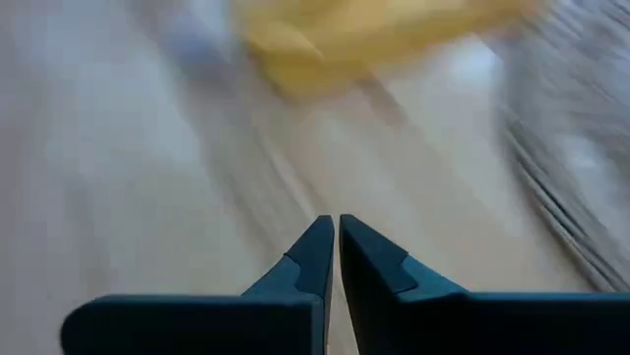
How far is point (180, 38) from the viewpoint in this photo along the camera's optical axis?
27.5 cm

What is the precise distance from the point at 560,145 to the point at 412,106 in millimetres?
98

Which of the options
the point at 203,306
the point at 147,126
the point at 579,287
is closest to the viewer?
the point at 203,306

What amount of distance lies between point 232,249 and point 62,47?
0.811 ft

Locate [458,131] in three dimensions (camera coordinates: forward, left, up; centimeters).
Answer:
(21.2, -9.5, 3.1)

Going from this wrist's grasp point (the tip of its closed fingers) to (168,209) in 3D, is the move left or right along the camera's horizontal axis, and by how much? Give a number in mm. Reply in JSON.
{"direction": "left", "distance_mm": 104}

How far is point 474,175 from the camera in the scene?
0.198 m

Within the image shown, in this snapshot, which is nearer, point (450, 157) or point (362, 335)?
point (362, 335)

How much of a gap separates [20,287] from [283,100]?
200 mm

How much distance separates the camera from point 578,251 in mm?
179

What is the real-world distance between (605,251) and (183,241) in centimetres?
24.2

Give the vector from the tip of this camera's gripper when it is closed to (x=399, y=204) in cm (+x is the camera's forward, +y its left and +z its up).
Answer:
(8.3, -4.0, 0.3)

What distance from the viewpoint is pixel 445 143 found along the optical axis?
0.209 m

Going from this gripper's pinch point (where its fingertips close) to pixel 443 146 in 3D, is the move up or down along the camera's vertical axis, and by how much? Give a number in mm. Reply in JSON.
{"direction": "up", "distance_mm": 39}

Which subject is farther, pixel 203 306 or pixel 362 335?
pixel 362 335

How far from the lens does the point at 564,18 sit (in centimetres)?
25.0

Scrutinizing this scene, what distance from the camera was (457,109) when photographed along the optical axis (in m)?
0.219

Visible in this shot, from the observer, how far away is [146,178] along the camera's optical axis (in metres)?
0.216

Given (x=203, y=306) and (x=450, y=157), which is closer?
(x=203, y=306)

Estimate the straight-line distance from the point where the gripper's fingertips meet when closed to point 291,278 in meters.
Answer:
0.047

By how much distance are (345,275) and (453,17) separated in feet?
0.787

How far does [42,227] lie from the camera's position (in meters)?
0.203

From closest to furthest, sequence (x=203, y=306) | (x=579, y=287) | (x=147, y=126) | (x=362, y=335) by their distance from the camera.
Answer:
(x=203, y=306) → (x=362, y=335) → (x=579, y=287) → (x=147, y=126)

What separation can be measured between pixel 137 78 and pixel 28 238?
0.136m

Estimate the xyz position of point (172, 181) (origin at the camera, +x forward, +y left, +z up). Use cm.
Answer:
(21.3, 9.5, -0.3)

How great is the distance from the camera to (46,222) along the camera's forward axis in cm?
20.4

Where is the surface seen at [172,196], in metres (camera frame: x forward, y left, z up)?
(0.209, 0.092, -0.012)
